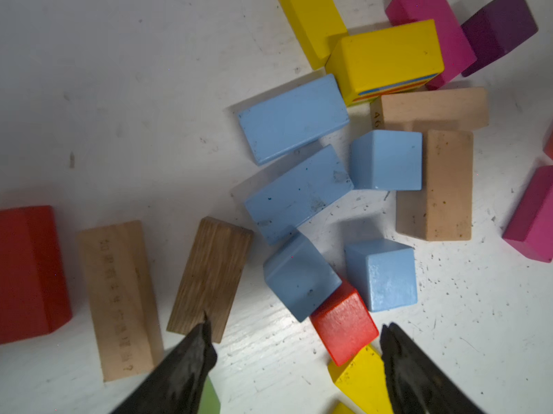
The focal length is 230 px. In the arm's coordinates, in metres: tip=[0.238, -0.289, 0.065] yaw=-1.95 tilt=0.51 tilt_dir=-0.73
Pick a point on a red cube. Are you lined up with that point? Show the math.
Red cube: at (345, 323)
Going straight down, the gripper lands at: (285, 308)
Gap right in the picture ≈ 0.032 m
Gap up in the picture ≈ -0.010 m
Picture right, in the arm's axes = (cos(yaw), sin(yaw)) = (cos(-1.95), sin(-1.95)) = (-0.370, -0.929)
Picture up, in the arm's axes = (-sin(yaw), cos(yaw)) = (0.929, -0.370)
Move = gap right × picture right + gap up × picture up = 0.032 × (-0.370, -0.929) + (-0.010) × (0.929, -0.370) = (-0.021, -0.026) m
New position = tip + move = (0.238, -0.289) + (-0.021, -0.026) = (0.217, -0.315) m
Length of the move = √((-0.021)² + (-0.026)²) = 0.033 m
Lined up (within 0.02 m)? 0.033 ≥ 0.02, so no
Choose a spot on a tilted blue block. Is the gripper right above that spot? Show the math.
Tilted blue block: at (300, 276)
Going straight down, the gripper lands at: (285, 308)
Gap right in the picture ≈ 0.008 m
Gap up in the picture ≈ 0.015 m
Picture right, in the arm's axes = (cos(yaw), sin(yaw)) = (cos(-1.95), sin(-1.95)) = (-0.370, -0.929)
Picture up, in the arm's axes = (-sin(yaw), cos(yaw)) = (0.929, -0.370)
Move = gap right × picture right + gap up × picture up = 0.008 × (-0.370, -0.929) + 0.015 × (0.929, -0.370) = (0.011, -0.013) m
New position = tip + move = (0.238, -0.289) + (0.011, -0.013) = (0.249, -0.302) m
Length of the move = √(0.011² + (-0.013)²) = 0.017 m
Lined up (within 0.02 m)? 0.017 < 0.02, so yes
